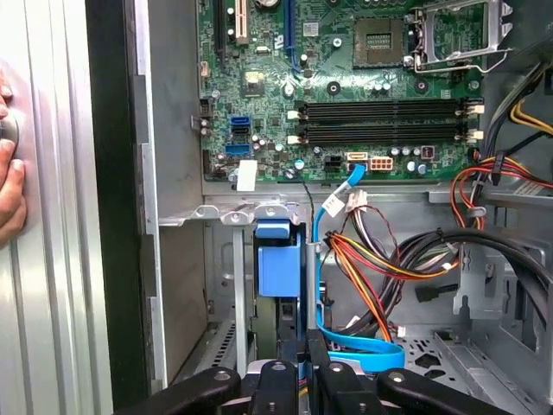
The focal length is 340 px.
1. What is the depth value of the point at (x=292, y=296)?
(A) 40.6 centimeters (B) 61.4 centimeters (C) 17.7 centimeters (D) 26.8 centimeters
C
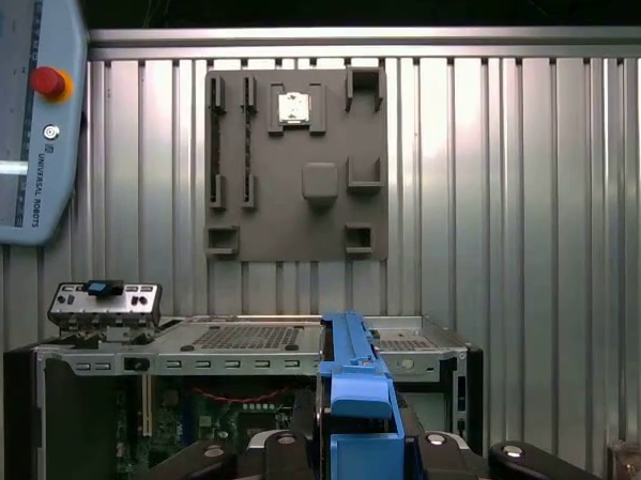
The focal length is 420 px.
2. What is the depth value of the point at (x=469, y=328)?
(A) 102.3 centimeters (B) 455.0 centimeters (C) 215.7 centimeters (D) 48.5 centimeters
D
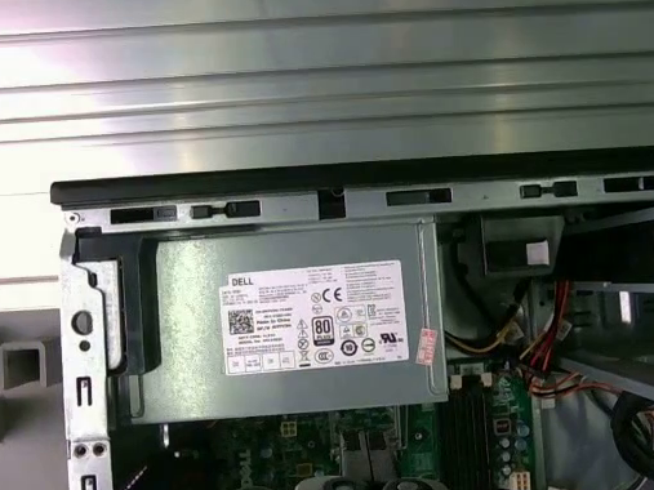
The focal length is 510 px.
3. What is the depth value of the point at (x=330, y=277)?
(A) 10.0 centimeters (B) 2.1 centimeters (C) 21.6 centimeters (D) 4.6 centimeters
C
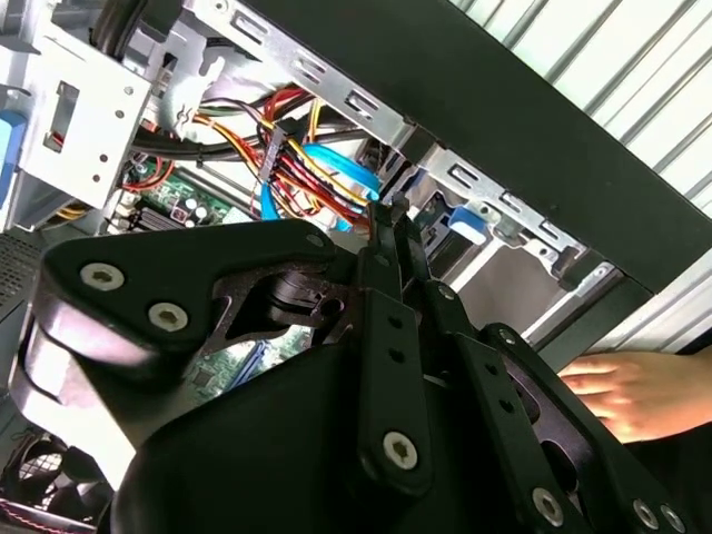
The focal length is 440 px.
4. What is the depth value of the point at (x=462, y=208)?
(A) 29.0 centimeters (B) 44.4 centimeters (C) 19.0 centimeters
C
